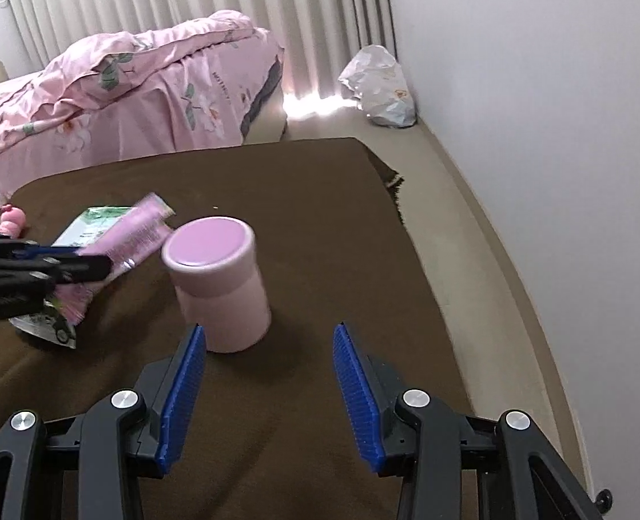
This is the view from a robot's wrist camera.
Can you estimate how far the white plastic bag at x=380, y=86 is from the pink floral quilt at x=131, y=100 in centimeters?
About 143.6 centimetres
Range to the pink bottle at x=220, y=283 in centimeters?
About 17.4 centimetres
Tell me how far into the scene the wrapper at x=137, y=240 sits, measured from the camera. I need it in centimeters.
About 23.3 centimetres
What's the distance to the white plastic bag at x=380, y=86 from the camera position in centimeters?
About 162.6 centimetres
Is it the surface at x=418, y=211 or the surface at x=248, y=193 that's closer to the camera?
The surface at x=248, y=193
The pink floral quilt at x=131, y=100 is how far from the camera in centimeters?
About 48.8 centimetres
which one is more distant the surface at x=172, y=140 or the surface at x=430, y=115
The surface at x=430, y=115
